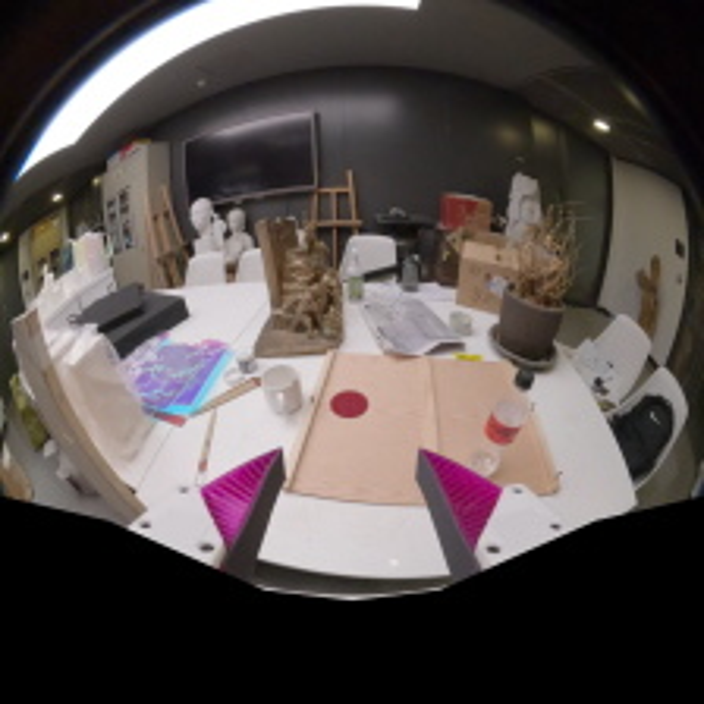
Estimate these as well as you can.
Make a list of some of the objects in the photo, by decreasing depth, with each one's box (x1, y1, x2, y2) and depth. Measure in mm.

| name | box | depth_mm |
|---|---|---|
| white chair | [339, 233, 396, 280] | 1967 |
| cardboard box | [440, 192, 493, 229] | 1940 |
| white chair | [185, 251, 226, 286] | 1841 |
| white chair | [236, 248, 264, 283] | 1707 |
| plastic bottle | [346, 248, 365, 302] | 1056 |
| newspaper | [361, 286, 465, 355] | 962 |
| cardboard box | [456, 233, 519, 314] | 953 |
| black box | [107, 292, 189, 358] | 923 |
| brown sculpture | [255, 220, 343, 358] | 801 |
| colorful purple blue picture | [123, 336, 233, 415] | 679 |
| potted dried plant | [500, 204, 578, 361] | 653 |
| white mug | [261, 365, 302, 415] | 651 |
| plastic bottle | [468, 371, 534, 478] | 365 |

